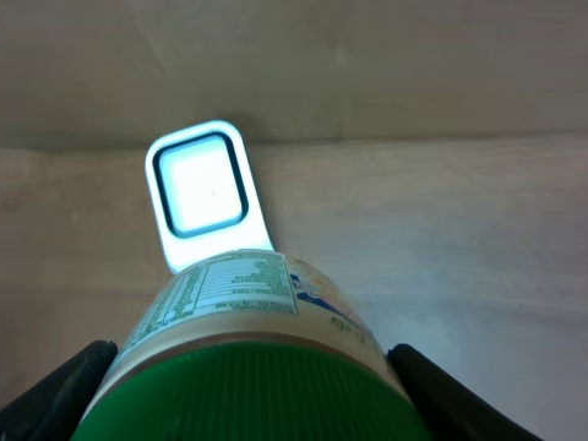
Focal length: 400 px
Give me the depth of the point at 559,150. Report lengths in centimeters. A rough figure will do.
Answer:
38 cm.
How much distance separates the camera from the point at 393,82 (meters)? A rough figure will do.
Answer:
0.32 m.
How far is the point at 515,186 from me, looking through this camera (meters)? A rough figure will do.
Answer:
0.37 m.
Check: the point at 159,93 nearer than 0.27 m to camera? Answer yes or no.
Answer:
No.
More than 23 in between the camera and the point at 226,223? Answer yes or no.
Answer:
No.
